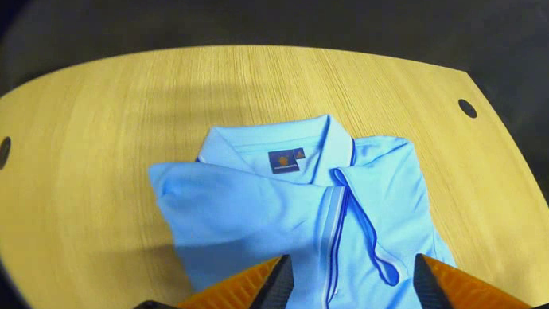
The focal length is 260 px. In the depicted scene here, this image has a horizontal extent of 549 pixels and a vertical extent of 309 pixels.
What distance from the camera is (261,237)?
215 millimetres

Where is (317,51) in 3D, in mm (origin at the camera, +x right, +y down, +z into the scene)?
(62, -196, 391)

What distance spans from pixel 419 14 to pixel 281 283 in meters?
0.422

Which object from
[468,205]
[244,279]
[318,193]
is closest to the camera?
[244,279]

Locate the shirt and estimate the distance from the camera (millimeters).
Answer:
(356, 243), 232 millimeters

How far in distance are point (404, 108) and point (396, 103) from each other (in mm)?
17

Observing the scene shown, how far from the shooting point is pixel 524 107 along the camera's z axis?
370 mm

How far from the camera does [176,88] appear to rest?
12.00 inches

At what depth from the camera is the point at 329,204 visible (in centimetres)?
23.6

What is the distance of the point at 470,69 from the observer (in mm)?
445

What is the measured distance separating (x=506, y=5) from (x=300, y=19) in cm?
35.0

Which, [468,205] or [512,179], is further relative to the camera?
[512,179]

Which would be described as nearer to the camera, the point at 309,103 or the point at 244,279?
the point at 244,279

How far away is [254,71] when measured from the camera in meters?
0.342

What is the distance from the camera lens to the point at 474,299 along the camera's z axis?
0.212ft

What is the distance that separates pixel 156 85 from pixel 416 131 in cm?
38.1

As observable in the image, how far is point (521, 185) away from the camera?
1.066 ft

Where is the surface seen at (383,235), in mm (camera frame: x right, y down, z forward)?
(107, 95, 230)
